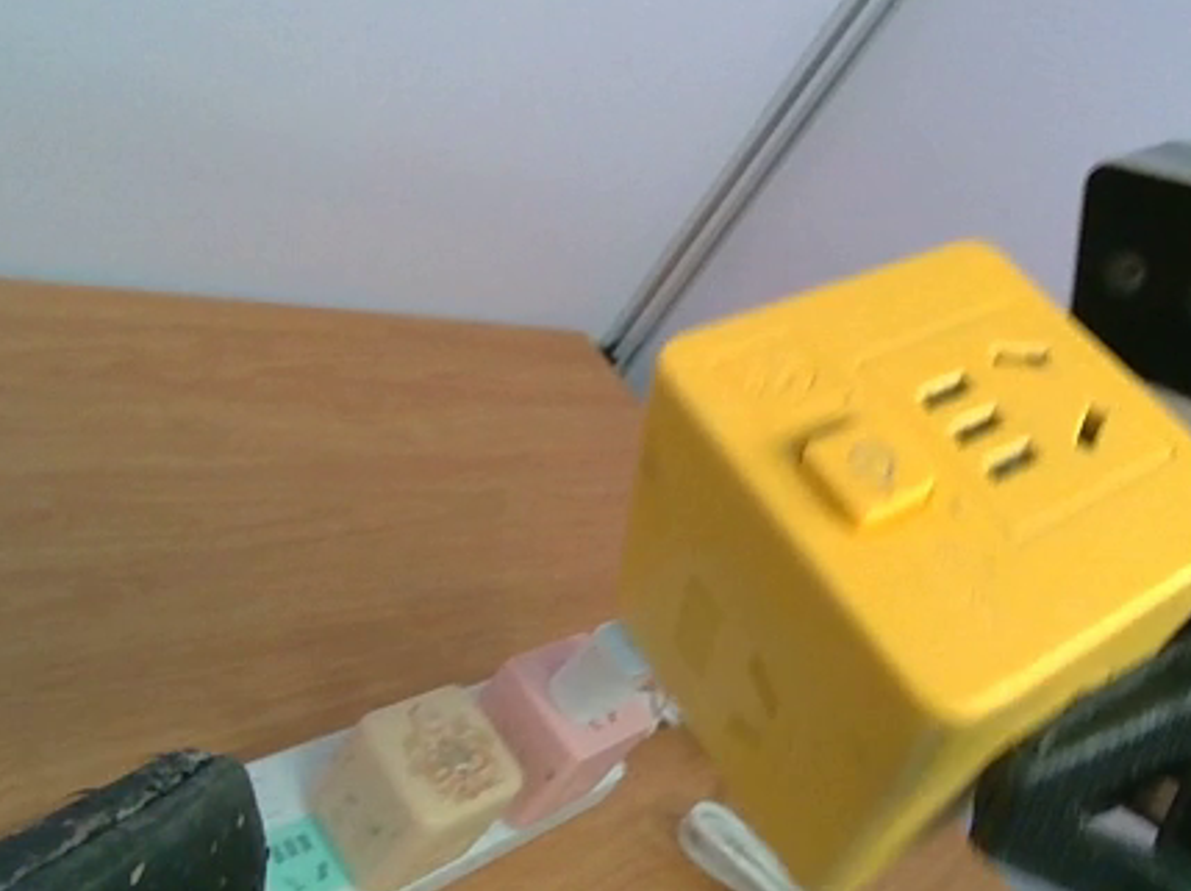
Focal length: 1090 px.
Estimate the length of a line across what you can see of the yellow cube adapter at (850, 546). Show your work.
True size ≈ 7.7 cm
Edges: (669, 691), (1101, 347)
Size in pixels = √((1101 - 669)² + (691 - 347)²) = 552 px
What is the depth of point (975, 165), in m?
0.832
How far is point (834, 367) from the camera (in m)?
0.137
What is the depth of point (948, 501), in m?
0.125
